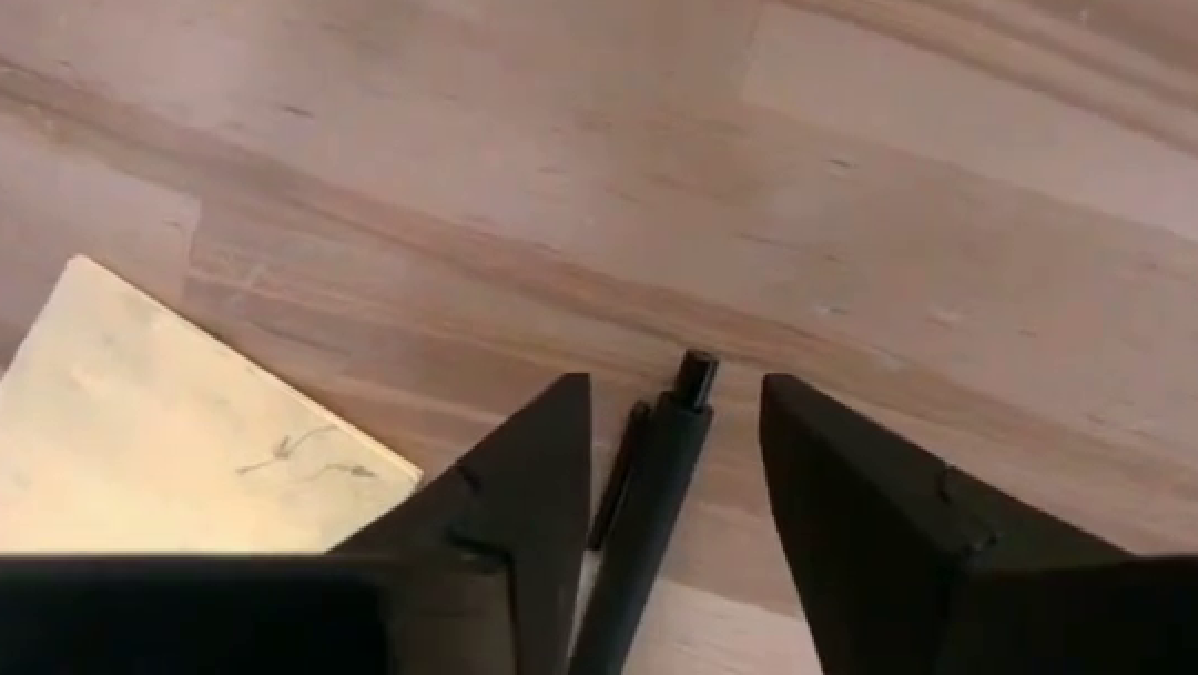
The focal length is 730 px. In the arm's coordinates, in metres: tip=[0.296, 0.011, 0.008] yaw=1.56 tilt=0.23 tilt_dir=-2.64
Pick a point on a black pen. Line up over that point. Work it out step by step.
Black pen: pixel (640, 498)
Where the gripper would land: (691, 368)
Error right in the picture ≈ -0.009 m
Error up in the picture ≈ -0.023 m
Picture right, in the arm's axes = (cos(yaw), sin(yaw)) = (cos(1.56), sin(1.56)) = (0.011, 1.000)
Picture up, in the arm's axes = (-sin(yaw), cos(yaw)) = (-1.000, 0.011)
Move = error right × picture right + error up × picture up = -0.009 × (0.011, 1.000) + (-0.023) × (-1.000, 0.011) = (0.023, -0.009) m
Target = tip + move = (0.296, 0.011) + (0.023, -0.009) = (0.319, 0.002) m
Distance to move = √(0.023² + (-0.009)²) = 0.025 m
Lined up before the move (within 0.02 m)? 0.025 ≥ 0.02, so no
